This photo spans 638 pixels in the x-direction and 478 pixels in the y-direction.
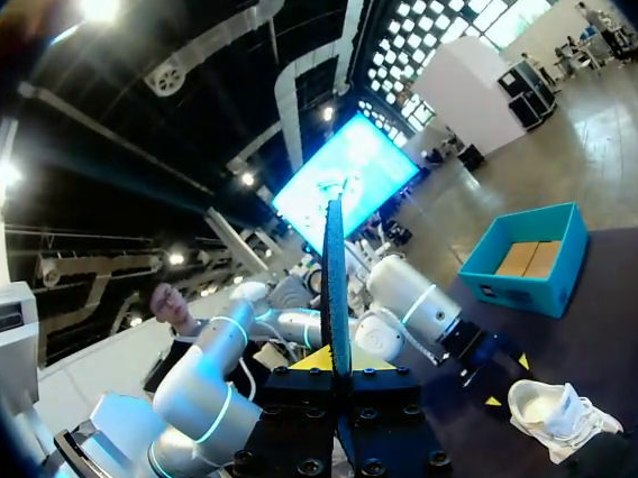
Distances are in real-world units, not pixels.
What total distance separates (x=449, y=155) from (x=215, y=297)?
7.347 m

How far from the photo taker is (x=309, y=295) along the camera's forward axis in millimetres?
3214

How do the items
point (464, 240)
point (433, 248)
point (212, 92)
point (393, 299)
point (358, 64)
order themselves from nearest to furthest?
point (393, 299)
point (464, 240)
point (433, 248)
point (212, 92)
point (358, 64)

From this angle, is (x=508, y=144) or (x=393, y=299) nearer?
(x=393, y=299)

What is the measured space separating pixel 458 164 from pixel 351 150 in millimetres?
5204

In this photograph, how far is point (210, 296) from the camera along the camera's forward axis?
17.131ft

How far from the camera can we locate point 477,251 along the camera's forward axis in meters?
0.692

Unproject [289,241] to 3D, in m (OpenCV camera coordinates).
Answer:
(-0.858, 0.075, 6.789)

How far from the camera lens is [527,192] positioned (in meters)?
2.144

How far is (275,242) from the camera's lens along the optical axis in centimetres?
695.1

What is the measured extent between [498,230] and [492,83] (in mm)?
5457

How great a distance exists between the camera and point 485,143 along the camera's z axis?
4.525m

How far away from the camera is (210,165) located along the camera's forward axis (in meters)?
5.243

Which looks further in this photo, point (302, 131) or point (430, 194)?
point (302, 131)

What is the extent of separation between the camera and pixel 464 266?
68.3cm

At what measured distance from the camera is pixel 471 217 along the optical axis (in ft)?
10.352

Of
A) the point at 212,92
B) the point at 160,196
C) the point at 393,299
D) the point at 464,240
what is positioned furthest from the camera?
the point at 160,196

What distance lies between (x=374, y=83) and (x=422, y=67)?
1839 millimetres

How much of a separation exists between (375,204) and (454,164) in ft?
17.230

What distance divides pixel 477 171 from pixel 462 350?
5.803 meters

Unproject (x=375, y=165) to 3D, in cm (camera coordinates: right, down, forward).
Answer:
(40.7, -54.9, 165.4)

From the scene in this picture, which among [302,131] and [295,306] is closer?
[295,306]

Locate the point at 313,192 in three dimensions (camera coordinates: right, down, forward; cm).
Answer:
(-4.3, -36.6, 183.4)
